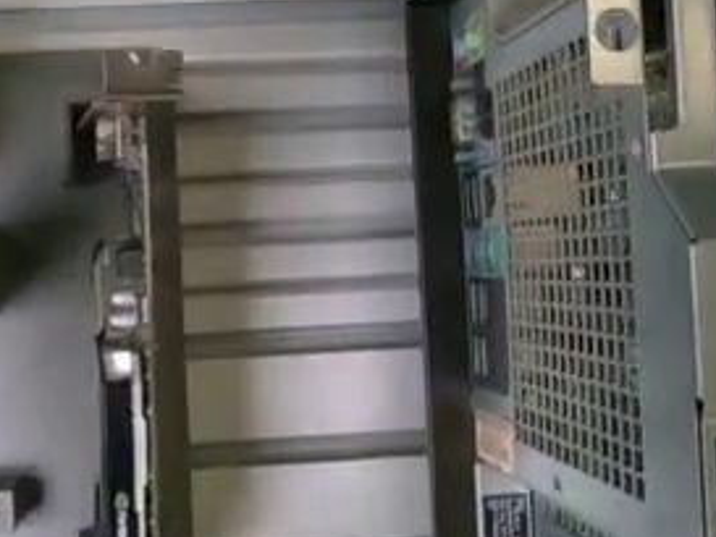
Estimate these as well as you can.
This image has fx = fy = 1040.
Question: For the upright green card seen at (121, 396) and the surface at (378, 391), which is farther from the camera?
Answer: The surface at (378, 391).

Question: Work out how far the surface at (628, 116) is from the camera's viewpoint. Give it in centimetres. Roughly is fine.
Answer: 24 centimetres.

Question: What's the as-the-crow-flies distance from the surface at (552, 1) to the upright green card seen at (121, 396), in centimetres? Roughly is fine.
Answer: 16 centimetres.

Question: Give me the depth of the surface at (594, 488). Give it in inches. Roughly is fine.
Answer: 11 inches.

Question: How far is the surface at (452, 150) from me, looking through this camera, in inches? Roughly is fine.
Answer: 14 inches.

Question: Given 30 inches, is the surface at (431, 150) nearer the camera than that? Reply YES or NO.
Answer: YES.

